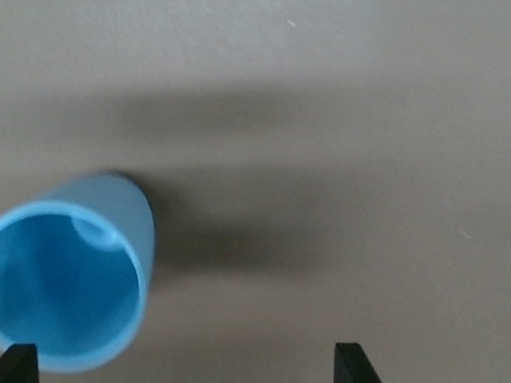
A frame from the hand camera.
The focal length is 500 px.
Along the direction of approach, how far does the blue cup at (59, 283) lie ahead of the tips?
(a) 12 cm (b) 7 cm
(a) 12 cm
How far should the hand move laterally to line up with the blue cup at (59, 283)?
(a) right: 8 cm (b) left: 8 cm
(b) left: 8 cm
